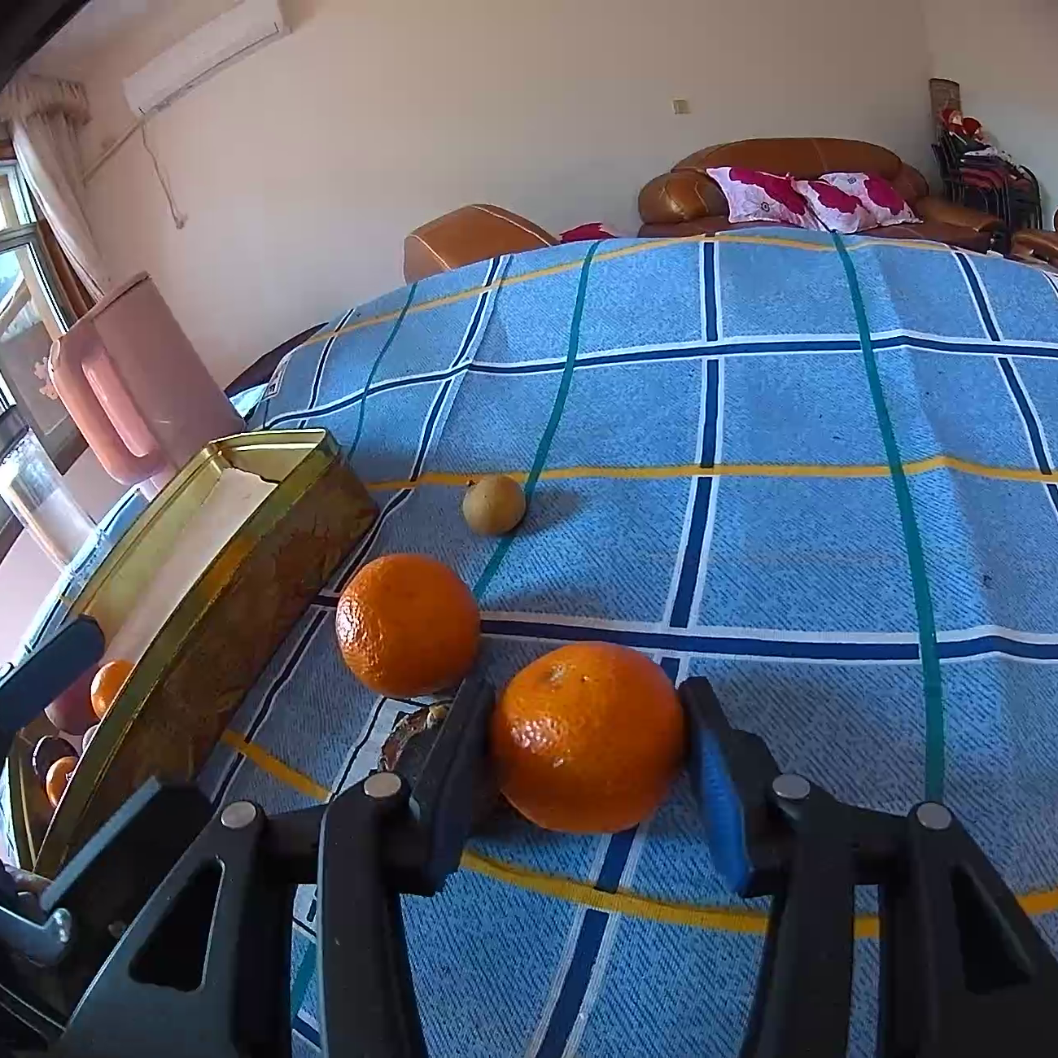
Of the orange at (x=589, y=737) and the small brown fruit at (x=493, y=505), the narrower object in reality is the small brown fruit.
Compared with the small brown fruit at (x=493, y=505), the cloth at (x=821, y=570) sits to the right in the photo.
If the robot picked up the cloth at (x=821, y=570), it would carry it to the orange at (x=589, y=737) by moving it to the left in the frame.
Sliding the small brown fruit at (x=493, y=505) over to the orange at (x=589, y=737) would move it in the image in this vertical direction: down.
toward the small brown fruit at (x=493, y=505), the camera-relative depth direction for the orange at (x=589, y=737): farther
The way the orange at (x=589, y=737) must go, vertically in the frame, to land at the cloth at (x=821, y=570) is up.
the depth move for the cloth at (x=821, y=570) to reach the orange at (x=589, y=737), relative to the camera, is closer
